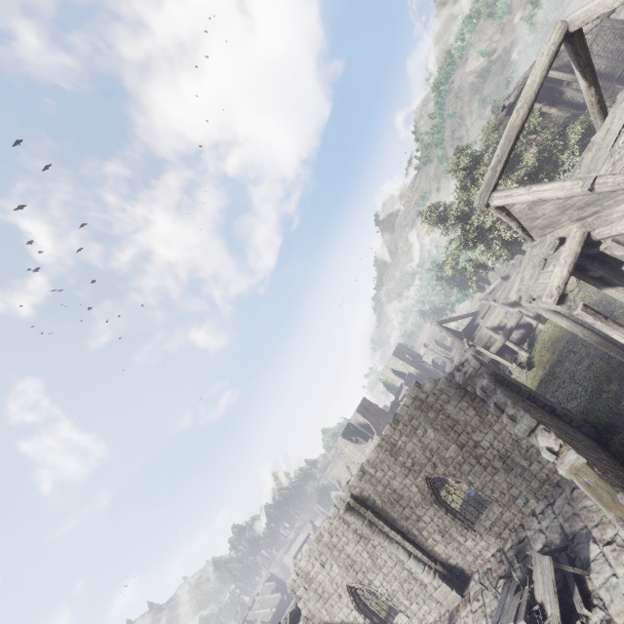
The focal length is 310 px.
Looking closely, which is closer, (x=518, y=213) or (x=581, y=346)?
(x=518, y=213)

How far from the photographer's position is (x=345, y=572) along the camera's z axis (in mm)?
17500

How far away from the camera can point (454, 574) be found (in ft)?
50.5

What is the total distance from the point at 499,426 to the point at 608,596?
5974 millimetres

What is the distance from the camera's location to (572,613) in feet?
31.7

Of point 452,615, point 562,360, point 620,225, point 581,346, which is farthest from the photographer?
point 562,360

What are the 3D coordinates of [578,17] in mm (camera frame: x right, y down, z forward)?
(7071, -7821, 8273)

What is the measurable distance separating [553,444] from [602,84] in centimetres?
2669

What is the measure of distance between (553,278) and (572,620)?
10479 millimetres

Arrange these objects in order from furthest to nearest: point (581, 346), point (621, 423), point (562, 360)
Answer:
point (562, 360), point (581, 346), point (621, 423)

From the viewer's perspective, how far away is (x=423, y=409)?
15.3 m

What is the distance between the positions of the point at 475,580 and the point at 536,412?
30.2 feet

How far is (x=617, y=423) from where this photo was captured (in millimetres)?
12242

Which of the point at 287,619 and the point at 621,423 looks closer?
the point at 621,423

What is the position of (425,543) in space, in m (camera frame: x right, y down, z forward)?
(5.77, 11.75, 15.84)

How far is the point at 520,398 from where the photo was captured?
12.9 meters

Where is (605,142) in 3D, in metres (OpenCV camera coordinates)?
(6.29, -3.62, 6.68)

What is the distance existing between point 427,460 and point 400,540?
4.52 metres

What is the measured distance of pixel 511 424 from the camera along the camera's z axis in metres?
11.5

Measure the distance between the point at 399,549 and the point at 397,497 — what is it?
2448mm

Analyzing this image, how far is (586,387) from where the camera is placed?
1562cm

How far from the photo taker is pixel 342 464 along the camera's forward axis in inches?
2069

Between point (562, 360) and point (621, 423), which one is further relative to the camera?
point (562, 360)
